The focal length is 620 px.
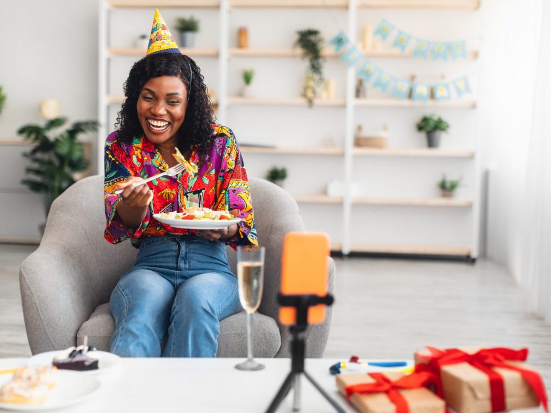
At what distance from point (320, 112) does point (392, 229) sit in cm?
123

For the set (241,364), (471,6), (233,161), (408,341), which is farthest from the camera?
(471,6)

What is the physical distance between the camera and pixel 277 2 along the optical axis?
17.3 ft

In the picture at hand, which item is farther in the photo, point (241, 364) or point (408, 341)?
point (408, 341)

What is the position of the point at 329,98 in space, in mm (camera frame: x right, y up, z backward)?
(468, 943, -5400)

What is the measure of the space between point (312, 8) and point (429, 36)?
1.04 meters

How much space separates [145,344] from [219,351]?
0.25 meters

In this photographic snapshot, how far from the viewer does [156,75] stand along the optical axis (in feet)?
5.92

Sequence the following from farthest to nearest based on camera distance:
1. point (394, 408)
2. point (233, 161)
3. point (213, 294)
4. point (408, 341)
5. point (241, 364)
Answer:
point (408, 341) > point (233, 161) > point (213, 294) > point (241, 364) > point (394, 408)

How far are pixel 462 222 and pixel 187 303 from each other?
4382mm

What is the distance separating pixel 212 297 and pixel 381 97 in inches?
165

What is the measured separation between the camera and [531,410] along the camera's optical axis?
1.04m

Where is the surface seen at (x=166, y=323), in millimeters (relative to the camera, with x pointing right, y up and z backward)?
(-285, -306, -1607)

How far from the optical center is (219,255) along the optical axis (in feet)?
5.97

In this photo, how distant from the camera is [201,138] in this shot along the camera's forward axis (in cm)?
188

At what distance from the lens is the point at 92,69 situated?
225 inches

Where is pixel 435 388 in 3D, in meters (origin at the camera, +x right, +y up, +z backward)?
(0.27, -0.31, -1.07)

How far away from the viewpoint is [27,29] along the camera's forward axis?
18.7ft

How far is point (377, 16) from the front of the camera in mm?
5443

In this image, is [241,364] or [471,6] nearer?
[241,364]

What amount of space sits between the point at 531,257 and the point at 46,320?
2.78 m

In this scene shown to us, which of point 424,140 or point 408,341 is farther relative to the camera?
point 424,140

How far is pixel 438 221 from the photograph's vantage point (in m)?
5.52
